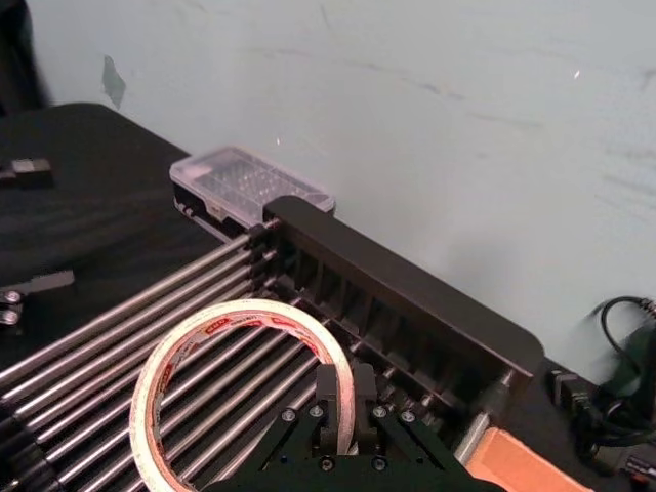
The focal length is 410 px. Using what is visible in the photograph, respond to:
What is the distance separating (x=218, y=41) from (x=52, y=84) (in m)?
0.560

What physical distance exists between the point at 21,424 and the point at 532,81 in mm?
361

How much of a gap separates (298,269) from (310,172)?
0.443ft

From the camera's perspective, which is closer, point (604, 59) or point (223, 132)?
point (604, 59)

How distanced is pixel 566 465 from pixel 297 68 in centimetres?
37.6

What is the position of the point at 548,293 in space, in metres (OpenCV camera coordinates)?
(0.167, 0.032, 0.306)

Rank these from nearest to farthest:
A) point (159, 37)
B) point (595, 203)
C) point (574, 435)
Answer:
point (595, 203) → point (574, 435) → point (159, 37)

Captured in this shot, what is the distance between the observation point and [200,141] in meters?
0.526

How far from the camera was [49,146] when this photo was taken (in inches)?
21.18

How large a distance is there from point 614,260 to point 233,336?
273 millimetres

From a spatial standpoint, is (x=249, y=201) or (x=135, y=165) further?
(x=135, y=165)

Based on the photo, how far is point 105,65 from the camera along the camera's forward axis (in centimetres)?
60.2

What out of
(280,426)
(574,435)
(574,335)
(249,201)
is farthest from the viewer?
(249,201)

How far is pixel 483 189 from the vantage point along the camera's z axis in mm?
301

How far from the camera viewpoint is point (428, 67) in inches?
11.26

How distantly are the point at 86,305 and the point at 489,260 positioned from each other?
0.336m

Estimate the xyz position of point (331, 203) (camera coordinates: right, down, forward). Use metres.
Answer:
(0.001, -0.048, 0.400)

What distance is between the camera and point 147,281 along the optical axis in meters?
0.362

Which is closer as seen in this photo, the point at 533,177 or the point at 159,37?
the point at 533,177

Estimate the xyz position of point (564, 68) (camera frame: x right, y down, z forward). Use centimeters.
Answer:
(13.6, -10.7, 23.3)

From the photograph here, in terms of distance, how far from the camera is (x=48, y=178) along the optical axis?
24.3 centimetres

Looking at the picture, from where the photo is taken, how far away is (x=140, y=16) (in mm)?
489

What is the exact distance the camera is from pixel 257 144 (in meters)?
0.454
